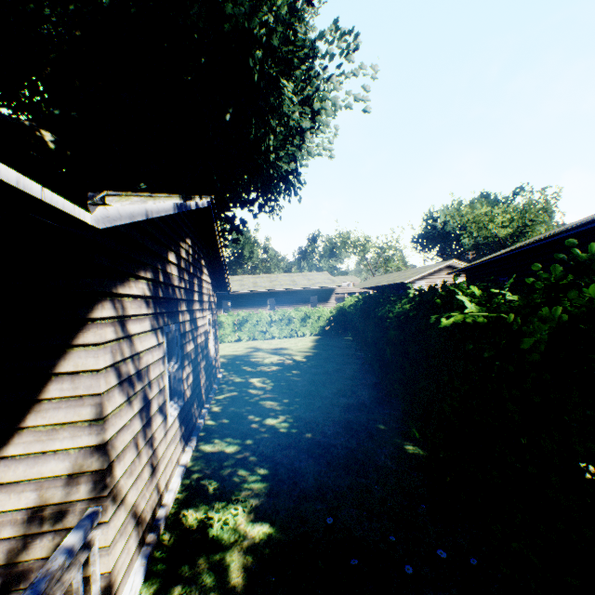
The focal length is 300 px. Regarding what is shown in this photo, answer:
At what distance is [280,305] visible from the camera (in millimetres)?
34438

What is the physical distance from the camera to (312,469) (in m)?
5.23

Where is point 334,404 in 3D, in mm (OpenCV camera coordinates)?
(1030, 3012, 8344)

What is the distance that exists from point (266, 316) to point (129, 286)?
20335 mm

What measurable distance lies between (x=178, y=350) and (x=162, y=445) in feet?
5.90

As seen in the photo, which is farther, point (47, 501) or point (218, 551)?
point (218, 551)

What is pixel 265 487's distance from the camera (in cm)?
478

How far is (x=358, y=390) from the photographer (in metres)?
9.56

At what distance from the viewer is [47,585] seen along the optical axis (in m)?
2.01

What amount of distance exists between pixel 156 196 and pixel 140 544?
3868 mm

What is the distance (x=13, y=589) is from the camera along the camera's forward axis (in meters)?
2.60

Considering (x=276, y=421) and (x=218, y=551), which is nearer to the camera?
(x=218, y=551)

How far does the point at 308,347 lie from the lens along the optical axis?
19.0m

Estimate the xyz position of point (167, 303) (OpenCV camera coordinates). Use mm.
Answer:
(-2241, 104, 5141)

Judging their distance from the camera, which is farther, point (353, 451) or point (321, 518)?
point (353, 451)

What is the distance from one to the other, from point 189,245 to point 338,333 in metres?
19.9

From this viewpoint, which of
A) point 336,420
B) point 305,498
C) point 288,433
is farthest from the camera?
point 336,420

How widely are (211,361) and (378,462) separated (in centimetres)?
648

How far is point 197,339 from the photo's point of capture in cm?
777

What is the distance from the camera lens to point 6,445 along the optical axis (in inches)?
103

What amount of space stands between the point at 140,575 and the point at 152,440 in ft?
4.51

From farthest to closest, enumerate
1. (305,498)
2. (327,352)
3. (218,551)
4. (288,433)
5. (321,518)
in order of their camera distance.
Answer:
(327,352)
(288,433)
(305,498)
(321,518)
(218,551)

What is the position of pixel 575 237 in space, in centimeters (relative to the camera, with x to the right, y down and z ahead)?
(909, -196, 971)
